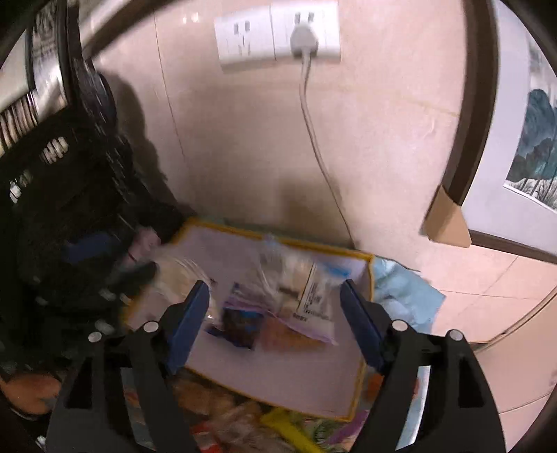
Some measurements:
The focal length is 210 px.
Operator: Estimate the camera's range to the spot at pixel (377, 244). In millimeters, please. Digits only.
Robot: 389
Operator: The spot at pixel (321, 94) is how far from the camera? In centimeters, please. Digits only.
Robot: 24.2
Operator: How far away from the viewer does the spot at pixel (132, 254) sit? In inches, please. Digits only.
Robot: 18.2
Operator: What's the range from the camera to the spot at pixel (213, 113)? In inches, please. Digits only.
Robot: 12.1
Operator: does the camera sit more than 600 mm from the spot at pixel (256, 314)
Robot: No.
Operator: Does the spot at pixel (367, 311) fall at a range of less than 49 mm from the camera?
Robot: No.
